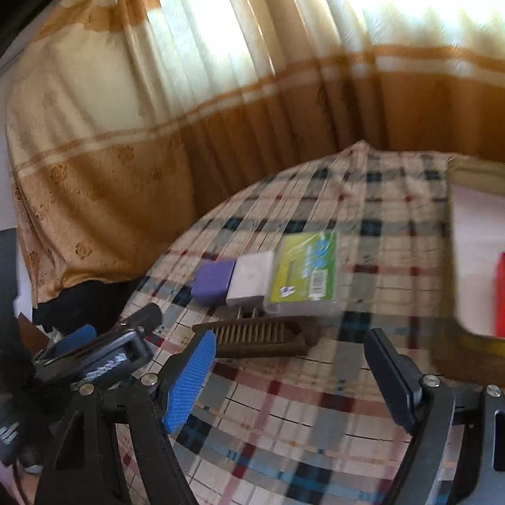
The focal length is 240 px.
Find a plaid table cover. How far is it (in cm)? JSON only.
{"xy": [280, 430], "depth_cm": 11.9}
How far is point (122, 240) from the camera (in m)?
0.828
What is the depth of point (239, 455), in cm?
11.0
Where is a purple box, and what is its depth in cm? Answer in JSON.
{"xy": [211, 282], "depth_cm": 20.0}
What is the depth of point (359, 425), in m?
0.109
